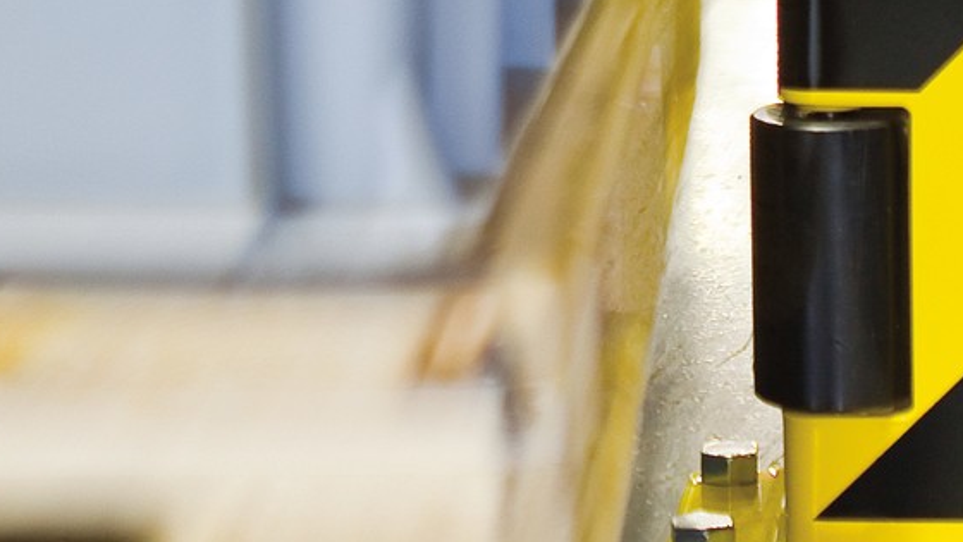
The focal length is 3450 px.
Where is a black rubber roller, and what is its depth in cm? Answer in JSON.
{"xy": [831, 260], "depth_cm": 129.7}
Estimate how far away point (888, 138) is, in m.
1.30
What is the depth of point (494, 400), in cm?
89.8
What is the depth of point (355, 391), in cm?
90.4
